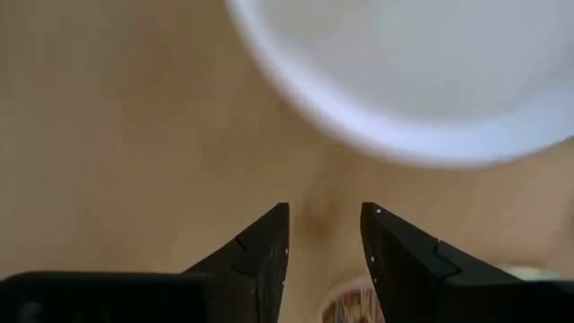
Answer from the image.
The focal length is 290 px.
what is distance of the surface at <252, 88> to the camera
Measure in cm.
14.0
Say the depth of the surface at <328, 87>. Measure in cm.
11.9
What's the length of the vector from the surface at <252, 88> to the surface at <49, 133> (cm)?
10.4
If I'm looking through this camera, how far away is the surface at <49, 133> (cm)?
14.3
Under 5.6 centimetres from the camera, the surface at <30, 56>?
no
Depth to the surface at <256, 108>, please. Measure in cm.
14.2
